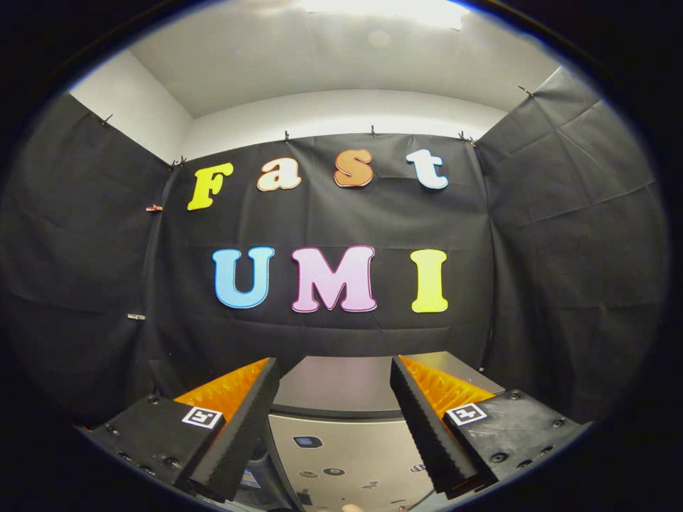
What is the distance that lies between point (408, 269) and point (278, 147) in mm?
1051

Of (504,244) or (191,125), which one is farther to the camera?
(191,125)

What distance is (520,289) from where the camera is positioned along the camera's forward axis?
2.363 ft

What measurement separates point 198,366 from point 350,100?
103.36 inches

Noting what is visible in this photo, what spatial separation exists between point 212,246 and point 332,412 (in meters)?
1.061

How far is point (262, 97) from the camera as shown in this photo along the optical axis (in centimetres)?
191.2

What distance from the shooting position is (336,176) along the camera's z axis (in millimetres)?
1094

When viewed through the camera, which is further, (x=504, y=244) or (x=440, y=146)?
(x=440, y=146)

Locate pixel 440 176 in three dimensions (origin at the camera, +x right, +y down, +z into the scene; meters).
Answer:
(0.493, -0.460, 1.025)

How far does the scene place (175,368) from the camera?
0.876m

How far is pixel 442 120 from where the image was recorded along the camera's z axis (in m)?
1.581

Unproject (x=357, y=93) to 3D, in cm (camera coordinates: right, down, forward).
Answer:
(17.3, -188.0, 178.2)

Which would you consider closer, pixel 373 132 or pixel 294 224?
pixel 294 224

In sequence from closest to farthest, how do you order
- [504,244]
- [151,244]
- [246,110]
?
[504,244] → [151,244] → [246,110]

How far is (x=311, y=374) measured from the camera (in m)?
0.422

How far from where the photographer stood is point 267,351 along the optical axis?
0.892m

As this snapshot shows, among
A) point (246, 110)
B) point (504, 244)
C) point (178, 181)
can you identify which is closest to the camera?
point (504, 244)

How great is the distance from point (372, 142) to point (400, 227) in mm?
605

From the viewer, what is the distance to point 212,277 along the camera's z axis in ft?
3.299

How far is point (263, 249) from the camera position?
102.2 centimetres

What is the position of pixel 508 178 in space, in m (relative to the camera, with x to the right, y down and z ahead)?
(0.748, -0.406, 0.792)

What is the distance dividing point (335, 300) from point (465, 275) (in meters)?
0.569

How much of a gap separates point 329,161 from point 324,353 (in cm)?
105.2
